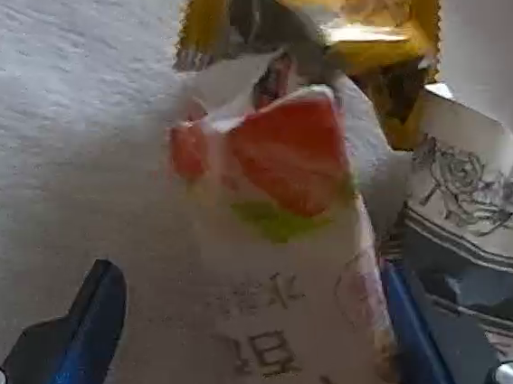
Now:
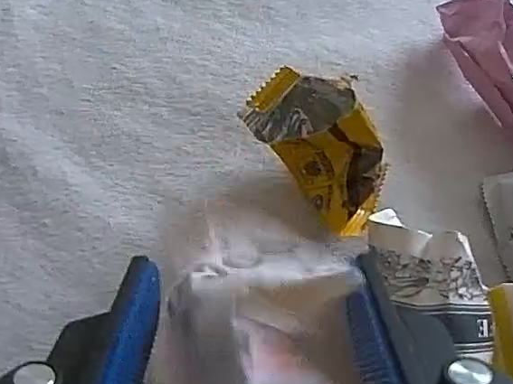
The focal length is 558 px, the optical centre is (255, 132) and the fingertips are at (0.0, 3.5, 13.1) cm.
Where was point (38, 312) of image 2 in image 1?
out of view
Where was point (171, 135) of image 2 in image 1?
out of view
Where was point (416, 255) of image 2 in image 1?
[504, 172]
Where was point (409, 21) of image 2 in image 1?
out of view
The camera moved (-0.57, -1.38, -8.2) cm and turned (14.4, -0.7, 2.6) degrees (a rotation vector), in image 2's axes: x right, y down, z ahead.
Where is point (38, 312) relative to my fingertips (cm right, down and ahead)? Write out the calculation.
In image 1: out of view, so can't triangulate
Estimated depth ≈ 18.0 cm
Right of the camera ≈ -7.7 cm
Down from the camera ≈ 6.4 cm
From the fingertips = (right, down, depth) - fingertips = (-7.7, 6.4, 18.0) - (0.0, 3.5, 13.1) = (-7.7, 2.9, 4.9) cm
Would closing now pinch that exact spot? no
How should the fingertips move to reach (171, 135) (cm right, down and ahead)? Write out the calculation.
In image 1: out of view, so can't triangulate
Estimated depth ≈ 22.7 cm
Right of the camera = (x - centre x) × depth / focal length = (171 - 255) × 22.7 / 558 = -3.4 cm
Down from the camera = (y - centre y) × depth / focal length = (135 - 132) × 22.7 / 558 = 0.1 cm
From the fingertips = (right, down, depth) - fingertips = (-3.4, 0.1, 22.7) - (0.0, 3.5, 13.1) = (-3.4, -3.4, 9.6) cm
Would closing now pinch that exact spot? no
